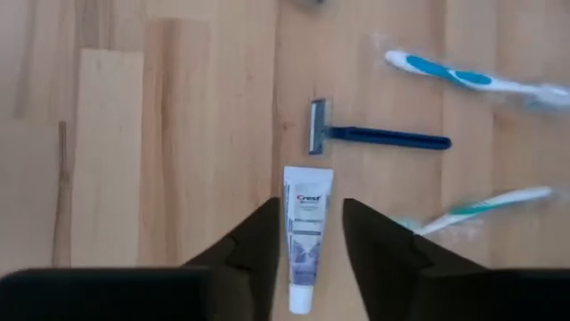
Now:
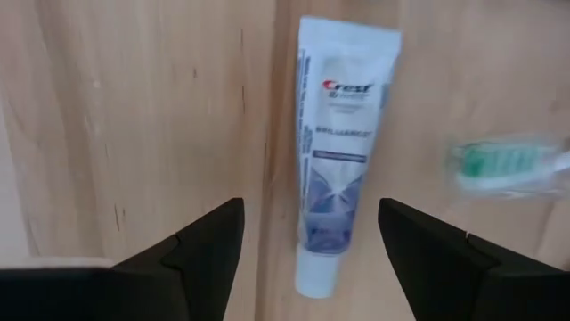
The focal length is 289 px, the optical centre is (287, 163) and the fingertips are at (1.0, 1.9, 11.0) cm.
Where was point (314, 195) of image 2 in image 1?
[295, 253]
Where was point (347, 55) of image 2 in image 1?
[308, 182]
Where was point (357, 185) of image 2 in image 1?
[317, 247]
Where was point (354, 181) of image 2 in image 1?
[315, 245]
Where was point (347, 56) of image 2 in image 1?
[308, 183]
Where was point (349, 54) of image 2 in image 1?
[309, 182]
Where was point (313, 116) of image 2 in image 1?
[292, 213]
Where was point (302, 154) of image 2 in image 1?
[288, 233]
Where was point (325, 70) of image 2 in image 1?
[297, 190]
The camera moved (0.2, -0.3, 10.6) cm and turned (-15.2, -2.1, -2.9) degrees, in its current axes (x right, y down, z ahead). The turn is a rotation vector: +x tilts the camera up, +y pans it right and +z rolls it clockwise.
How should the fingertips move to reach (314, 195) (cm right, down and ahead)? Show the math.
Match in image 1: (295, 253)
Lens distortion: small
With the camera's turn undone = (295, 253) rotated by (15.2, 2.1, 2.9) degrees = (303, 174)
Parallax in y = 174 - 195 = -21 px
Pixels from centre = 174 - 163 = 11 px
Depth = (focal length * move down - pixels from centre * move ahead) / parallax = (289 * (-0.3) - 11 * 10.6) / (-21) = (-86.7 - 116.6) / (-21) = -203.3 / (-21) = 9.7 cm
Right of the camera = (x - centre x) * depth / focal length = (314 - 287) * 9.7 / 289 = 0.9 cm
Down from the camera = (y - centre y) * depth / focal length = (195 - 163) * 9.7 / 289 = 1.1 cm
Offset = (right, down, depth) - fingertips = (0.9, 1.1, 9.7) - (1.0, 1.9, 11.0) = (-0.1, -0.8, -1.3) cm
Would the fingertips close on that exact spot? maybe
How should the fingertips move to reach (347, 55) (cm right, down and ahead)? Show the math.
Match in image 1: (308, 182)
Lens distortion: small
With the camera's turn undone = (308, 182) rotated by (15.2, 2.1, 2.9) degrees = (320, 106)
Parallax in y = 106 - 55 = 51 px
Pixels from centre = 106 - 163 = -57 px
Depth = (focal length * move down - pixels from centre * move ahead) / parallax = (289 * (-0.3) - (-57) * 10.6) / 51 = (-86.7 - (-604.2)) / 51 = 517.5 / 51 = 10.1 cm
Right of the camera = (x - centre x) * depth / focal length = (347 - 287) * 10.1 / 289 = 2.1 cm
Down from the camera = (y - centre y) * depth / focal length = (55 - 163) * 10.1 / 289 = -3.8 cm
Offset = (right, down, depth) - fingertips = (2.1, -3.8, 10.1) - (1.0, 1.9, 11.0) = (1.1, -5.7, -0.9) cm
Would the fingertips close on that exact spot? no
